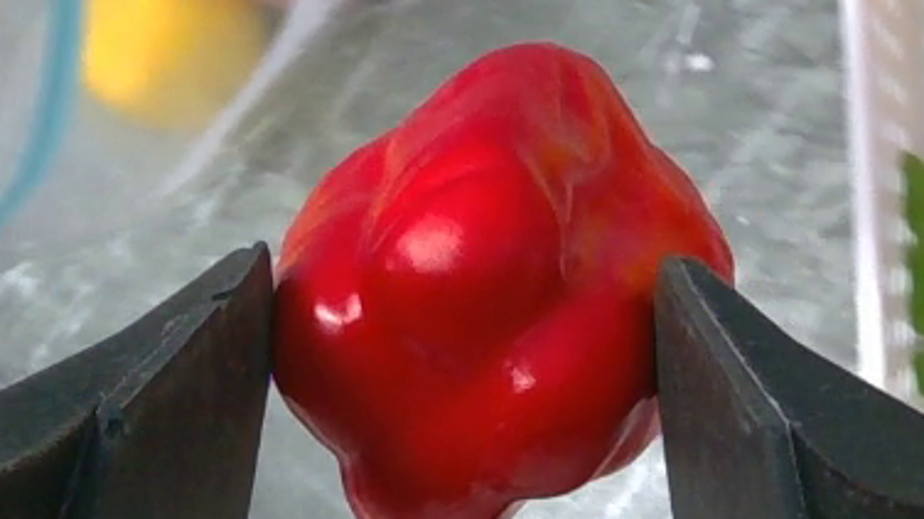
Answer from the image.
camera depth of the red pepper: 5 in.
